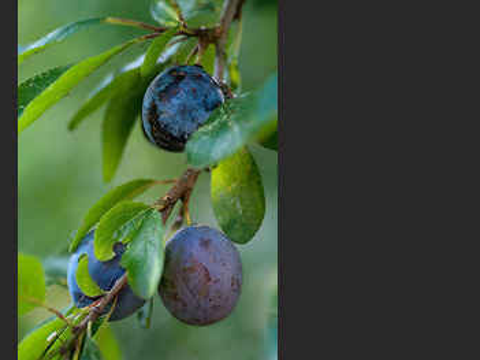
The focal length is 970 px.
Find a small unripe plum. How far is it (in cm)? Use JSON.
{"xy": [200, 275], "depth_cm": 24.1}
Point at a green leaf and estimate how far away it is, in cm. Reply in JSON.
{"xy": [67, 84], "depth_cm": 25.9}
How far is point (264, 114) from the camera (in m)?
0.208
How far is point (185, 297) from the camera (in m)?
0.243
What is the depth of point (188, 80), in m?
0.250
